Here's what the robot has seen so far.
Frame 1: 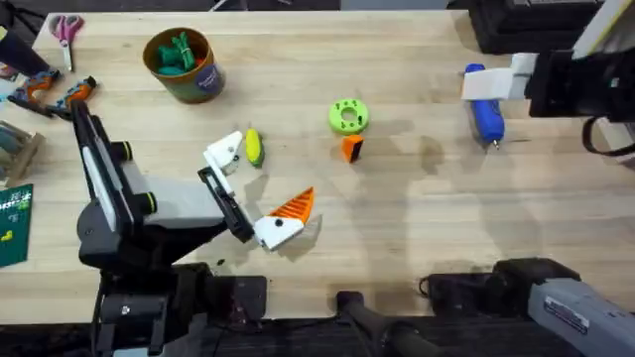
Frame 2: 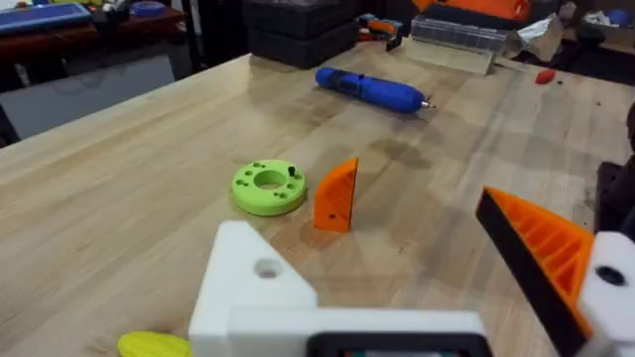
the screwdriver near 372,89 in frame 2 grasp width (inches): 1.8
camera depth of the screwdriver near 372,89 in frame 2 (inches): 24.6
